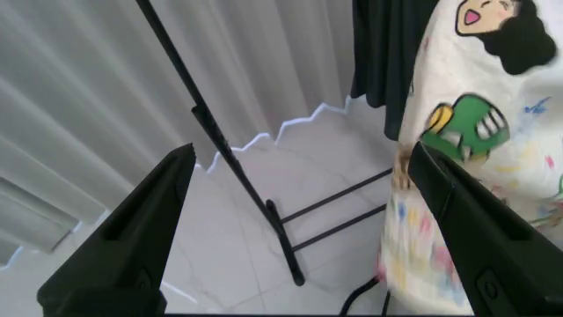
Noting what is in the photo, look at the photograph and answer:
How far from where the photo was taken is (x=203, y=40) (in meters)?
1.204

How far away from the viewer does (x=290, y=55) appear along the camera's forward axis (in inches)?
53.48

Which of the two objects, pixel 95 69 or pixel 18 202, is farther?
pixel 18 202

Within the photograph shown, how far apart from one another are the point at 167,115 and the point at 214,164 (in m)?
0.382

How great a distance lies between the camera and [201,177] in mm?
1584

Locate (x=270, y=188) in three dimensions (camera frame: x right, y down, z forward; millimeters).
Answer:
(-47, 143, 1423)

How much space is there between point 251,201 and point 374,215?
1.890ft

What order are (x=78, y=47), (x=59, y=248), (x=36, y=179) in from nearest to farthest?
(x=78, y=47), (x=36, y=179), (x=59, y=248)

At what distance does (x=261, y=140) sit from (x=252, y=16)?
2.201 ft

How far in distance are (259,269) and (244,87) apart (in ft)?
2.763

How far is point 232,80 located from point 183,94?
24.0 centimetres

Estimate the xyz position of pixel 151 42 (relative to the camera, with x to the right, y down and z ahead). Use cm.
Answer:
(-51.7, -47.3, 114.3)

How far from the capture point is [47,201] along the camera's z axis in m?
1.383

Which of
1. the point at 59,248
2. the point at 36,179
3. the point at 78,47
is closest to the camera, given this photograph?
the point at 78,47

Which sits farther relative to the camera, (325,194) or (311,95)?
(311,95)

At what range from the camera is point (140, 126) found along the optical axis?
135.8 cm

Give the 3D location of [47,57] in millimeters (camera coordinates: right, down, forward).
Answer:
(-861, -379, 1042)

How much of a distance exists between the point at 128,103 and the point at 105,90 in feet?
0.350

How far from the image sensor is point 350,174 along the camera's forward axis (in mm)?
1339

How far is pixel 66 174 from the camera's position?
1331mm

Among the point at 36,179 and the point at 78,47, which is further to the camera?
the point at 36,179

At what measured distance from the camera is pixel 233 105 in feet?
4.821

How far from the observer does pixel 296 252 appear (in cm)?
117.1
